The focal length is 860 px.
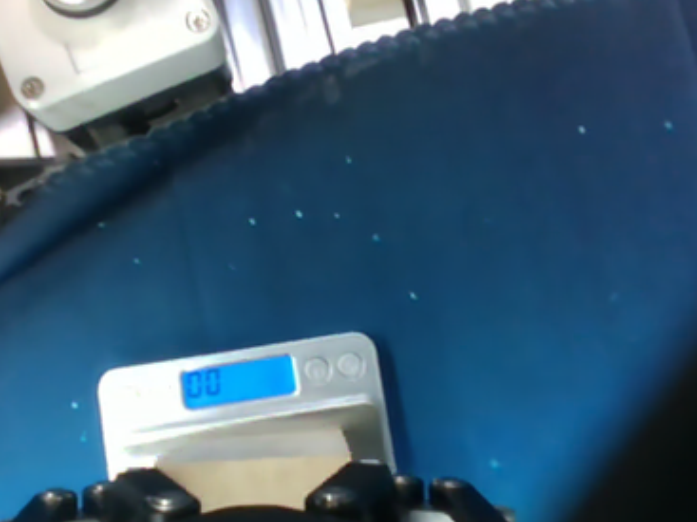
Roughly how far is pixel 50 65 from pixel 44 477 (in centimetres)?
15.7

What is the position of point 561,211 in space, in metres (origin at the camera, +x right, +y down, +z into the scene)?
(0.081, -0.019, 0.337)

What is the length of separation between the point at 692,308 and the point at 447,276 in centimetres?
9.1

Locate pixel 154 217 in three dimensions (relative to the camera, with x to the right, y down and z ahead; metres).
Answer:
(-0.076, -0.017, 0.329)

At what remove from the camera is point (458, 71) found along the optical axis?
33.9cm

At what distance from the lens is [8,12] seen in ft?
0.875

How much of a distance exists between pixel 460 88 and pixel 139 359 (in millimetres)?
163

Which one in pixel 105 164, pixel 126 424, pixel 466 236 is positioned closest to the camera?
pixel 105 164

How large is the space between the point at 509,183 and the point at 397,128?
48mm

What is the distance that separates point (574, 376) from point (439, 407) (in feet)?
0.168

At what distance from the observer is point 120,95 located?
284 millimetres

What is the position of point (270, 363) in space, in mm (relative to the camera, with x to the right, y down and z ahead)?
(-29, 38, 317)

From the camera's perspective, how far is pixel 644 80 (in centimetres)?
34.2

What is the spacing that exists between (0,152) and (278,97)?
0.370 ft

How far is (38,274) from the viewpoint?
12.80 inches

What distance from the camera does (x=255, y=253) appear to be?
13.01 inches

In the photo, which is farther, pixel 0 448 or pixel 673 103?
pixel 673 103

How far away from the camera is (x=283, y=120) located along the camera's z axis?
0.334 meters

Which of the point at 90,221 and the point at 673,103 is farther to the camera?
the point at 673,103

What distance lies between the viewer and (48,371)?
0.324 meters

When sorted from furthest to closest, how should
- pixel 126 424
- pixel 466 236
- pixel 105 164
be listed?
pixel 466 236 > pixel 126 424 > pixel 105 164

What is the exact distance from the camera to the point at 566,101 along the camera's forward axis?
0.340 meters
